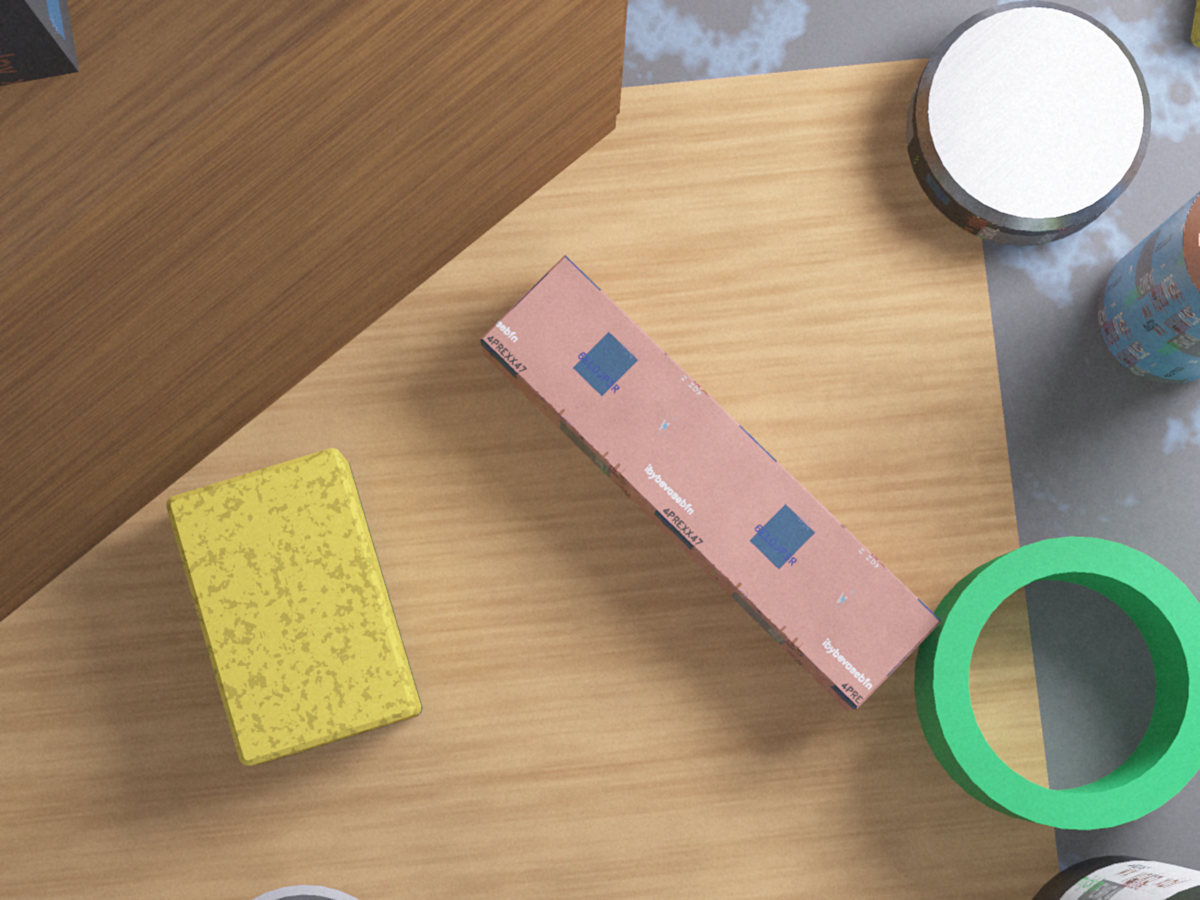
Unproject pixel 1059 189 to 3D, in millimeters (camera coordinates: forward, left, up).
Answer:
(862, -164, 93)

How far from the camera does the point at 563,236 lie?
35.19 inches

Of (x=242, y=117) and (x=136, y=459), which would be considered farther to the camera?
(x=136, y=459)

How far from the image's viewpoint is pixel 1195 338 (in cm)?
80.3

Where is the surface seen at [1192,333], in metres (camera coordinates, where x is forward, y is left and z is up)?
(0.799, -0.196, 0.039)

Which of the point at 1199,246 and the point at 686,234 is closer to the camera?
the point at 1199,246

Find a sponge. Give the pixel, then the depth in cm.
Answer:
(293, 607), 83.8 cm

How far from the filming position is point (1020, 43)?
0.868 m

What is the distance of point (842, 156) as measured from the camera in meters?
0.898

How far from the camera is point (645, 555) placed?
0.881 metres

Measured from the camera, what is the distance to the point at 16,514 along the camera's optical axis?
2.469 feet

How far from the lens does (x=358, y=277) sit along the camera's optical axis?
0.808 metres

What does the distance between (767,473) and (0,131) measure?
36.0cm

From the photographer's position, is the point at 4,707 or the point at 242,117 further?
the point at 4,707

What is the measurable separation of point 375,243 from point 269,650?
15.2 cm

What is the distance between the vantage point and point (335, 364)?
0.887m

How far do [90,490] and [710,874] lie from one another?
0.260 metres

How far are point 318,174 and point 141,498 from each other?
0.238 m
